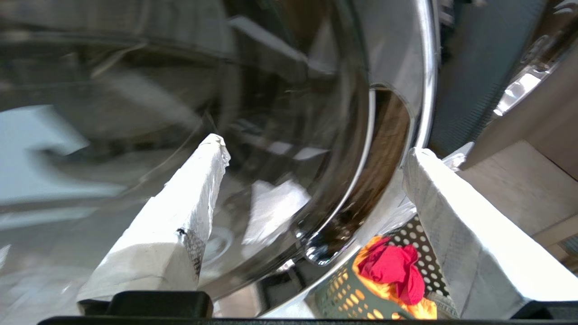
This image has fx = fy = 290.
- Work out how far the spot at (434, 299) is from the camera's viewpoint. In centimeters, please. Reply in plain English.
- The depth of the spot at (434, 299) is 62.9 cm.
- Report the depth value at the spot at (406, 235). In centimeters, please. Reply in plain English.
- The camera is separated from the spot at (406, 235) by 65.6 cm.
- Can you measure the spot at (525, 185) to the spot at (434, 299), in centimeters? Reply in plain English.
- The spot at (434, 299) lies at a distance from the spot at (525, 185) of about 75.9 cm.
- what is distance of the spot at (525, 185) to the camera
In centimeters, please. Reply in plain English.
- The range from the camera to the spot at (525, 185) is 108.2 cm.
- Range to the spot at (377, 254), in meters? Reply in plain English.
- The spot at (377, 254) is at a depth of 0.651 m.
